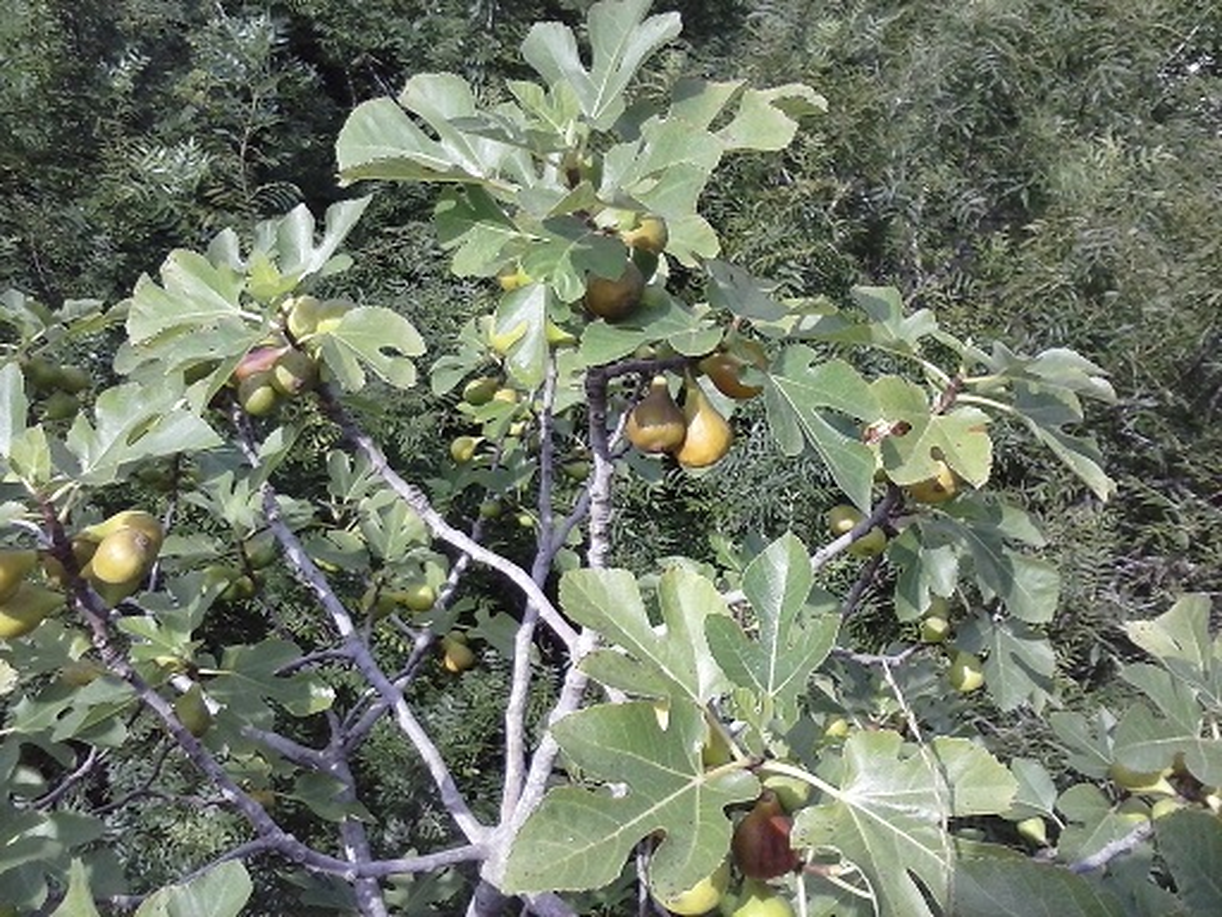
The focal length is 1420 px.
[INFO] physical length of the pear-shaped fruit at (702, 431): 7 cm
[INFO] the pear-shaped fruit at (702, 431) observed depth: 109 cm
[INFO] width of the large lobed leaf at (633, 810): 15 cm
